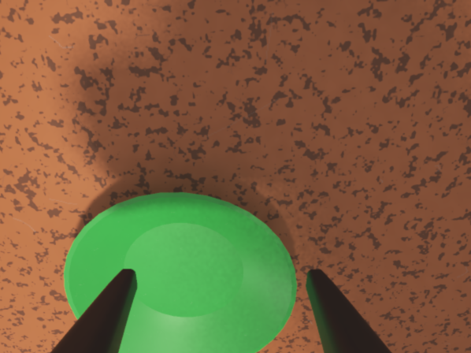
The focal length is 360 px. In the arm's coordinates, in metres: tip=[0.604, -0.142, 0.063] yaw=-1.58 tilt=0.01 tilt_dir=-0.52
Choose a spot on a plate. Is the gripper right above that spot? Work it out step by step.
Plate: at (187, 276)
Where the gripper would land: (221, 206)
Error right in the picture ≈ -0.023 m
Error up in the picture ≈ -0.065 m
Picture right, in the arm's axes = (cos(yaw), sin(yaw)) = (cos(-1.58), sin(-1.58)) = (-0.009, -1.000)
Picture up, in the arm's axes = (-sin(yaw), cos(yaw)) = (1.000, -0.009)
Move = error right × picture right + error up × picture up = -0.023 × (-0.009, -1.000) + (-0.065) × (1.000, -0.009) = (-0.065, 0.024) m
Target = tip + move = (0.604, -0.142) + (-0.065, 0.024) = (0.539, -0.118) m
Length of the move = √((-0.065)² + 0.024²) = 0.069 m
Lined up (within 0.02 m)? 0.069 ≥ 0.02, so no
